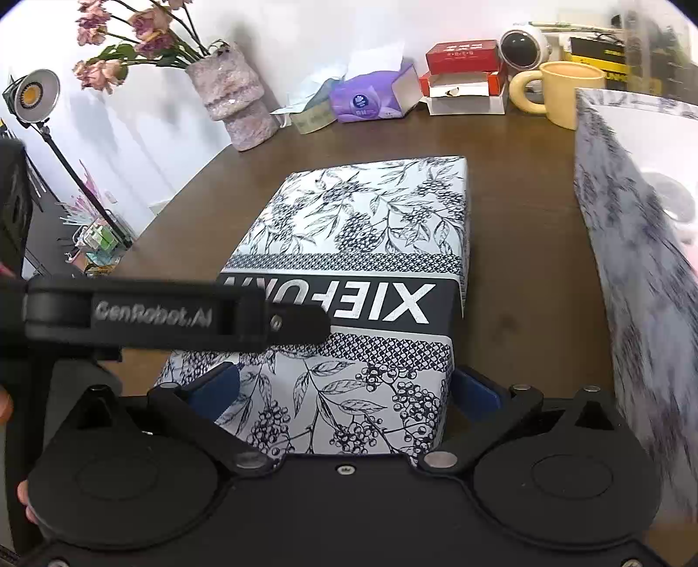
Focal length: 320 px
depth of the pink vase at pixel (230, 96)
Roughly is fine. -> Approx. 20 inches
farther from camera: the point at (101, 240) or the point at (155, 136)? -> The point at (101, 240)
Give me the range from the camera to the point at (309, 395). Roughly is fine. -> Approx. 5 inches
If I'm looking through this camera, how far away is the point at (223, 387)? Roughly is fine. -> Approx. 4 inches
For this image, determine the depth of the point at (469, 312). Roughly is fine. -> Approx. 8 inches
Depth estimate for the point at (211, 138), please. Roughly is fine. -> Approx. 30 inches
How far from the camera would you say the point at (84, 247) is? Roughly is fine. -> Approx. 55 inches
